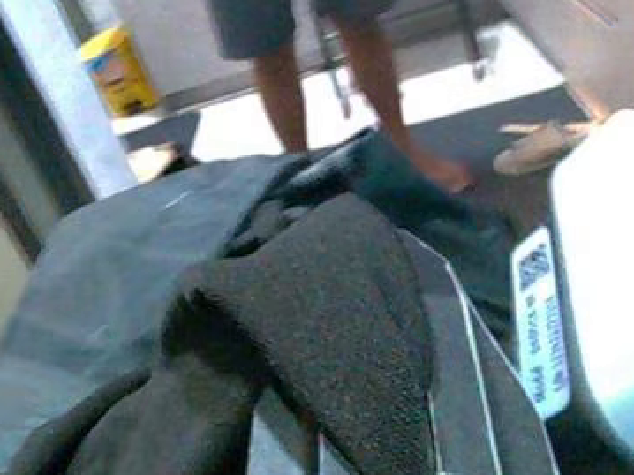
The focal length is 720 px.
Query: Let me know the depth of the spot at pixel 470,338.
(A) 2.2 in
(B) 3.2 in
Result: (B) 3.2 in
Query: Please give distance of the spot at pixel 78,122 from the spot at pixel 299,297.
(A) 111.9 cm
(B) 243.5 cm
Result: (A) 111.9 cm
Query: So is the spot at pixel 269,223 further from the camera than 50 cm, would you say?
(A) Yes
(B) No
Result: (B) No
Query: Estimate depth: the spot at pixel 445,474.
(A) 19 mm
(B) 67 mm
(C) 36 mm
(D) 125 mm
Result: (B) 67 mm
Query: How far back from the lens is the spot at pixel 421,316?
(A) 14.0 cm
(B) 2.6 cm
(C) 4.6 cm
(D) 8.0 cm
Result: (D) 8.0 cm
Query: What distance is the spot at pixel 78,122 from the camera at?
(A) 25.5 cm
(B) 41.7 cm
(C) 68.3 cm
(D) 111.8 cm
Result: (D) 111.8 cm
